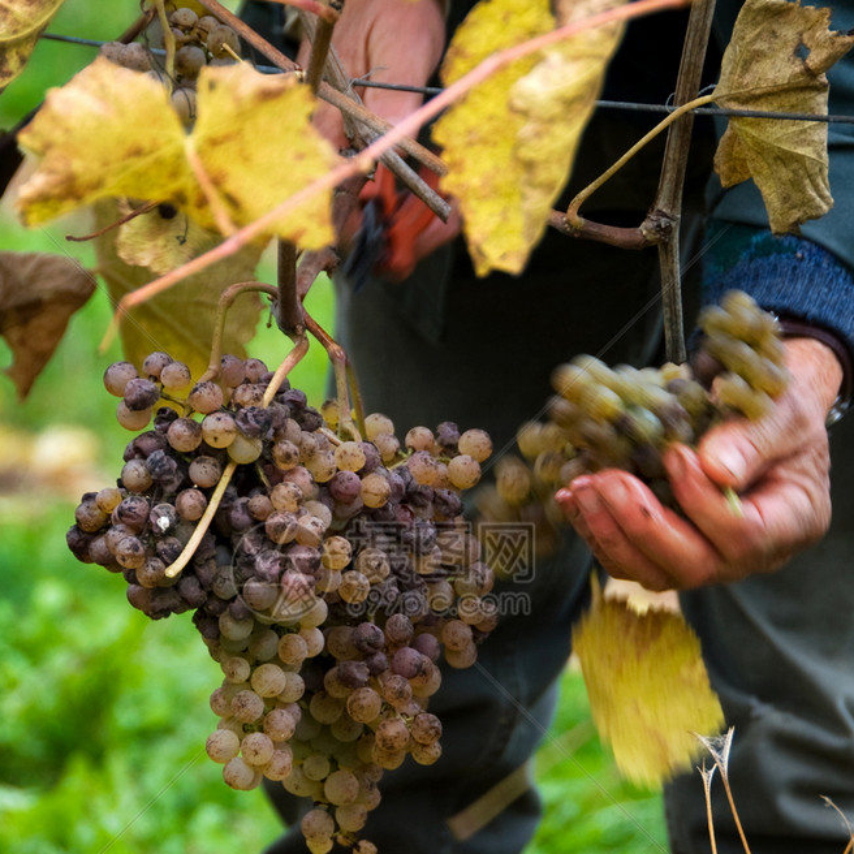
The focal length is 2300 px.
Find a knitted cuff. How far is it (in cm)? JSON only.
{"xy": [801, 293], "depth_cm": 87.0}
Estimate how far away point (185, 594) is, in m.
0.787
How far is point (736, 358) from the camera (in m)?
0.798
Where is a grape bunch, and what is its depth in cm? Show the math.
Location: (298, 573)
Edge pixels: (163, 352), (401, 759)
Span in the image = √((401 − 163)² + (759 − 352)²) = 471 px
Physical span ≈ 16.5 cm
Depth = focal length × physical span / span in the image = 2300 × 16.5 / 471 = 80.6 cm
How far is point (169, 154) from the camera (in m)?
0.701
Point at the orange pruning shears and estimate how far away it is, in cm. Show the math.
Location: (388, 229)
Edge pixels: (356, 292), (422, 168)
Span in the image = √((422 − 356)² + (292 − 168)²) = 140 px
Physical span ≈ 5.7 cm
Depth = focal length × physical span / span in the image = 2300 × 5.7 / 140 = 93.6 cm
